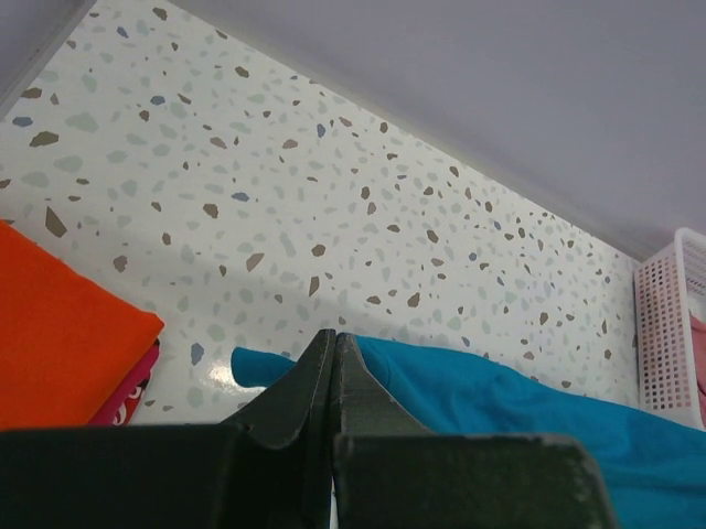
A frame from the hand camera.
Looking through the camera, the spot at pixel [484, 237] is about 646 millimeters away.
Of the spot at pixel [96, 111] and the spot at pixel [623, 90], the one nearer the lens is the spot at pixel [96, 111].
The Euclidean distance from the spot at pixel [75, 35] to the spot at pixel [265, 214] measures 285 millimeters.
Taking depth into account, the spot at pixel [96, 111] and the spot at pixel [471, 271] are 501 millimeters apart.
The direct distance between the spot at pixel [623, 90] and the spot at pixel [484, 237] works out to 254 millimeters.
